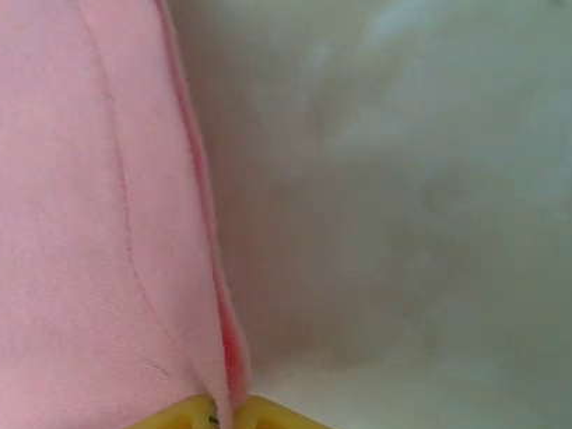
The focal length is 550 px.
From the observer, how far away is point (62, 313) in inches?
5.23

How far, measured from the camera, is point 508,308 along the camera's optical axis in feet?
0.369

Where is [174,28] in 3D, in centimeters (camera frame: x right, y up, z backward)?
(-2.8, 4.6, -13.3)

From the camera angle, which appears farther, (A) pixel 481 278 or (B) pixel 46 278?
(B) pixel 46 278

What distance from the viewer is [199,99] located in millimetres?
131

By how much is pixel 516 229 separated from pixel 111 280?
90 millimetres

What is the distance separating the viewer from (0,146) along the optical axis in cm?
14.0

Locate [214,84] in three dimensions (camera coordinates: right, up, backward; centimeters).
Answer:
(-1.7, 3.1, -13.0)

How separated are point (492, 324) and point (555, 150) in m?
0.036

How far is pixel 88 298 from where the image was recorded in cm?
13.1

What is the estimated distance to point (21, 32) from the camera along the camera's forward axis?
0.138 meters

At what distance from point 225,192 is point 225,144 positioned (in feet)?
0.037

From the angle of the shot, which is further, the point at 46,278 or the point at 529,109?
the point at 46,278

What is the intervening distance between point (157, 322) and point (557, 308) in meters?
0.083

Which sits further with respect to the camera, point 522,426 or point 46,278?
point 46,278

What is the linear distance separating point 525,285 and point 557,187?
0.020 metres

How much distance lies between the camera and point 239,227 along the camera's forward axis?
127mm

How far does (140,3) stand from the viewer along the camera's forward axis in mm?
127

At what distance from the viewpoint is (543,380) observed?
0.110 m

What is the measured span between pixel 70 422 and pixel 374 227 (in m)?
0.087

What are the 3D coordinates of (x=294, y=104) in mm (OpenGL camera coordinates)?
(2, 25, -125)
